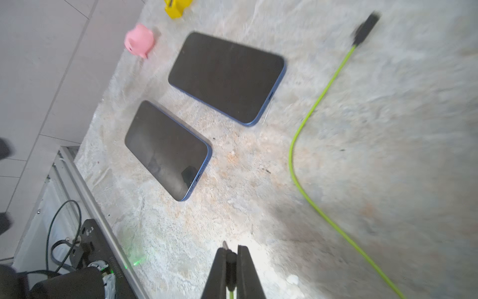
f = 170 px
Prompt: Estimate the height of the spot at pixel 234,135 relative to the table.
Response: 0.0 cm.

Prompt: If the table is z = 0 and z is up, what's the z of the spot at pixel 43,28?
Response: 8.6 cm.

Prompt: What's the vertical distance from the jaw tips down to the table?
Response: 6.2 cm.

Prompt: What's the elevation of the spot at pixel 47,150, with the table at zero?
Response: 2.0 cm.

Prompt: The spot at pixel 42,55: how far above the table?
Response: 7.7 cm.

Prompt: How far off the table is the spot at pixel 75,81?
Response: 2.4 cm.

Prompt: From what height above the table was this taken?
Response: 15.4 cm.

